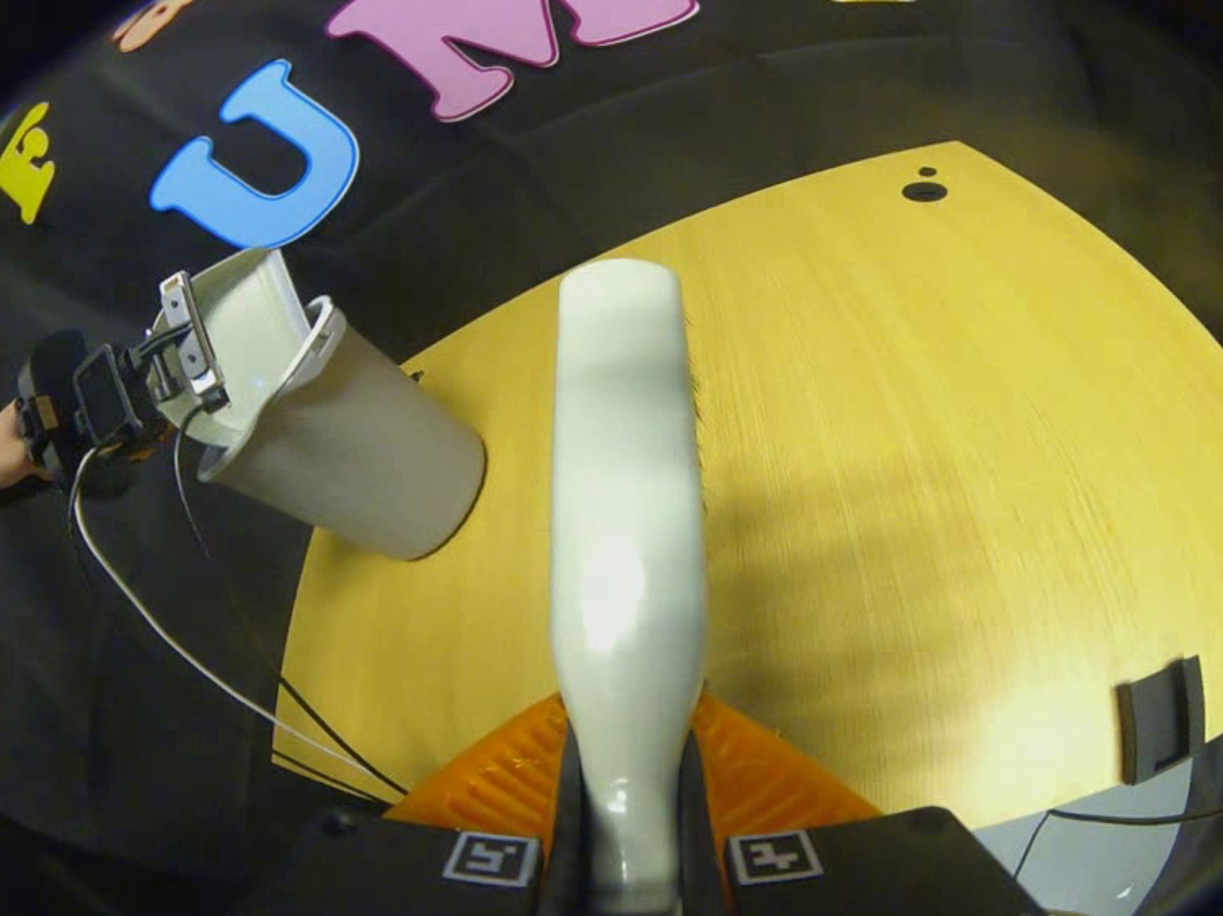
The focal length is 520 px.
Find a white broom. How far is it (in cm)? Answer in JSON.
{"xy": [625, 550], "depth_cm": 10.4}
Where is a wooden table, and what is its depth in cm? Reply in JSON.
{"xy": [971, 497], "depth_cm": 26.8}
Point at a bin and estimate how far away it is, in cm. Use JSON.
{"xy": [359, 449], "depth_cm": 41.9}
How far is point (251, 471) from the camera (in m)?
0.365
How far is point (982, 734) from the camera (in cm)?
19.9
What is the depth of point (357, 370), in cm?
40.6
